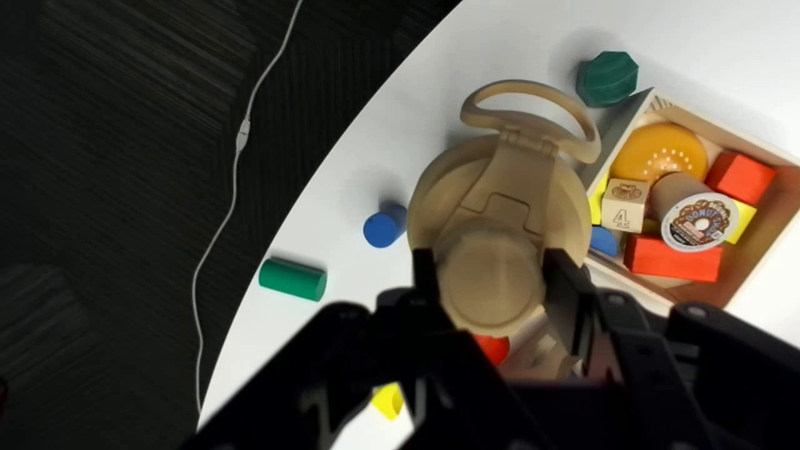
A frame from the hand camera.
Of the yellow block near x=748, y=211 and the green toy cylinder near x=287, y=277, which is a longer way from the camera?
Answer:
Looks like the green toy cylinder.
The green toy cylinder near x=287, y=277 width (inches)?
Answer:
Close to 1.2 in.
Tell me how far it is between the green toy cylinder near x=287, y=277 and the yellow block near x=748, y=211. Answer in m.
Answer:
0.393 m or so.
